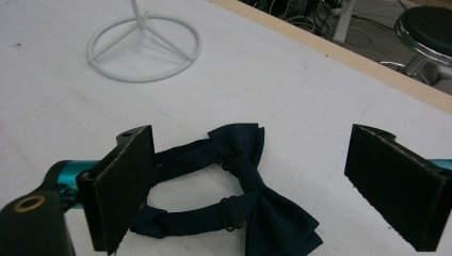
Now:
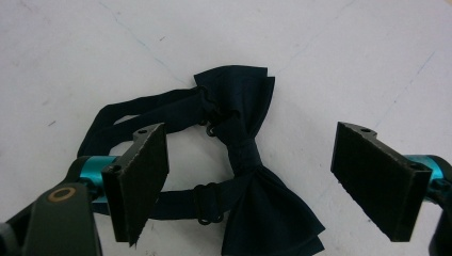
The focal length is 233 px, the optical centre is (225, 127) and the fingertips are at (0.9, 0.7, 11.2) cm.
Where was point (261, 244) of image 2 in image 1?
[275, 245]
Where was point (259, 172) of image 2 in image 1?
[264, 189]
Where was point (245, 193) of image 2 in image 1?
[257, 206]
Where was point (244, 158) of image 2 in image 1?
[251, 181]
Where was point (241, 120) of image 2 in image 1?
[245, 156]
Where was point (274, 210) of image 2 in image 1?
[280, 216]
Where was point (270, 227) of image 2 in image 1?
[279, 229]
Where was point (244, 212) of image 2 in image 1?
[258, 222]
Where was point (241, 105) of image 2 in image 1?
[244, 147]
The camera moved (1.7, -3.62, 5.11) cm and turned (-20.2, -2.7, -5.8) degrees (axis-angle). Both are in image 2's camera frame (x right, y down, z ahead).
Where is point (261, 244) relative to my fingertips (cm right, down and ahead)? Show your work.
Same point in image 1: (275, 245)
Lens distortion: small
With the camera's turn undone = (275, 245) rotated by (20.2, 2.7, 5.8) degrees = (274, 159)
Shift in y = 159 - 244 = -85 px
Pixels from centre = 159 - 127 = 32 px
Depth = (focal length * move down - pixels from centre * move ahead) / shift = (233 * (-3.62) - 32 * 5.11) / (-85) = (-843.46 - 163.52) / (-85) = -1006.98 / (-85) = 11.8 cm
Right of the camera = (x - centre x) * depth / focal length = (261 - 225) * 11.8 / 233 = 1.8 cm
Down from the camera = (y - centre y) * depth / focal length = (244 - 127) * 11.8 / 233 = 5.9 cm
From the fingertips = (right, down, depth) - fingertips = (1.8, 5.9, 11.8) - (0.9, 0.7, 11.2) = (0.9, 5.2, 0.6) cm
Between the fingers? no
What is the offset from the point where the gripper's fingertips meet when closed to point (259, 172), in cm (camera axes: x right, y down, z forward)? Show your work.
Same point in image 1: (264, 189)
Lens distortion: small
With the camera's turn undone = (264, 189) rotated by (20.2, 2.7, 5.8) degrees = (272, 110)
Shift in y = 110 - 172 = -62 px
Pixels from centre = 110 - 127 = -17 px
Depth = (focal length * move down - pixels from centre * move ahead) / shift = (233 * (-3.62) - (-17) * 5.11) / (-62) = (-843.46 - (-86.87)) / (-62) = -756.59 / (-62) = 12.2 cm
Right of the camera = (x - centre x) * depth / focal length = (259 - 225) * 12.2 / 233 = 1.8 cm
Down from the camera = (y - centre y) * depth / focal length = (172 - 127) * 12.2 / 233 = 2.4 cm
From the fingertips = (right, down, depth) - fingertips = (1.8, 2.4, 12.2) - (0.9, 0.7, 11.2) = (0.9, 1.7, 1.0) cm
Between the fingers? no
